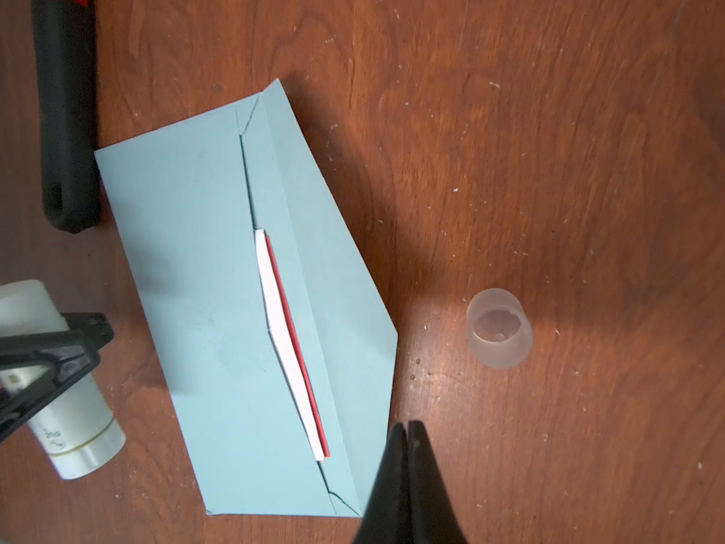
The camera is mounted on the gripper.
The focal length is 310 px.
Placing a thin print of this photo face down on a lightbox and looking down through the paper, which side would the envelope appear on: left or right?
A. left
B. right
B.
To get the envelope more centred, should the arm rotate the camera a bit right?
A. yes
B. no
B.
